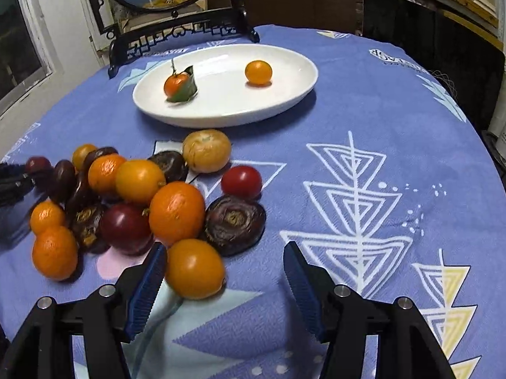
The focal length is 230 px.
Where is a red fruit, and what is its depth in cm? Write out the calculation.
Location: (241, 182)
Opposite edges: (222, 176), (262, 186)
Size in pixels = √((262 − 222)² + (186 − 176)²) = 41 px
Real size ≈ 3.2 cm
Depth = focal length × real size ÷ size in pixels = 230 × 3.2 ÷ 41 = 18.0 cm
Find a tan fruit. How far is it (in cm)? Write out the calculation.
Location: (207, 151)
Opposite edges: (182, 152), (231, 150)
Size in pixels = √((231 − 182)² + (152 − 150)²) = 49 px
Real size ≈ 4.2 cm
Depth = focal length × real size ÷ size in pixels = 230 × 4.2 ÷ 49 = 19.7 cm
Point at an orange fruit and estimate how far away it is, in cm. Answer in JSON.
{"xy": [195, 268], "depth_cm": 12.2}
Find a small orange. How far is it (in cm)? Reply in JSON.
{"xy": [258, 72], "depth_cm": 28.3}
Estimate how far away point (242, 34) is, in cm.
54.1
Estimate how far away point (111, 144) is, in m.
0.270
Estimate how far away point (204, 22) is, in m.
0.498
